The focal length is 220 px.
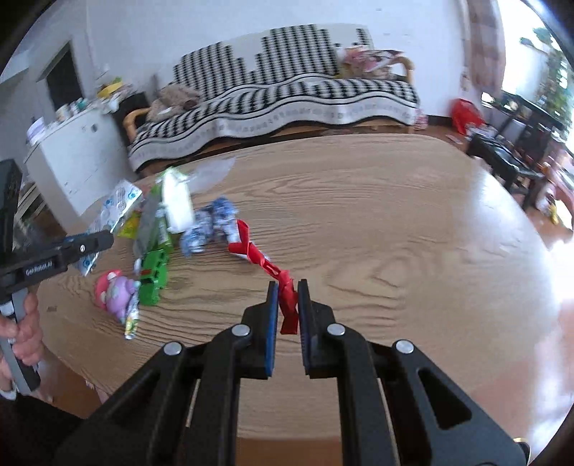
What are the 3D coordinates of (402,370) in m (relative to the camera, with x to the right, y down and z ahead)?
(0.035, 0.041, 0.051)

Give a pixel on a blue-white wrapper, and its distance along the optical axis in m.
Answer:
(208, 226), 0.281 m

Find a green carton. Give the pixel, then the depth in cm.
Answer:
[154, 276], 24.8 cm

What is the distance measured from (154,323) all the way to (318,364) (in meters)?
0.24

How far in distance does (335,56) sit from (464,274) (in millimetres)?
1559

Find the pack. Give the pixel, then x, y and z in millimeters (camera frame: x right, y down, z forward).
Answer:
(114,211), at (-180, -26, 177)

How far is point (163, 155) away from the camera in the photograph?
102.9 centimetres

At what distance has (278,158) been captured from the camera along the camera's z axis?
1.451ft

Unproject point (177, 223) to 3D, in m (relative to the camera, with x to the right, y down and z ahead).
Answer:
(-0.157, -0.019, 0.286)

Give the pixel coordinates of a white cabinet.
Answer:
(71, 161)

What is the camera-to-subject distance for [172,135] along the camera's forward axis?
0.97 metres

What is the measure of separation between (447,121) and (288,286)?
2.43 m

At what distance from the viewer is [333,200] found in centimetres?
31.6

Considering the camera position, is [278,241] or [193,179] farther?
[193,179]

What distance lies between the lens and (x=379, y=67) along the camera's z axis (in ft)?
2.91

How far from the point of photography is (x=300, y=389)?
0.510 ft

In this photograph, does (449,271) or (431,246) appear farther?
(431,246)

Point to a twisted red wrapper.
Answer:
(276, 276)

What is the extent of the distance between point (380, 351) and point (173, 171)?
0.34 m

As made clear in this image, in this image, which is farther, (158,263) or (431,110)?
(431,110)

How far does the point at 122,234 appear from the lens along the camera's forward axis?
308 mm

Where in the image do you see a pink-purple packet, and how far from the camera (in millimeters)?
(116, 294), 211 millimeters

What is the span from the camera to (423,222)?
0.843 feet
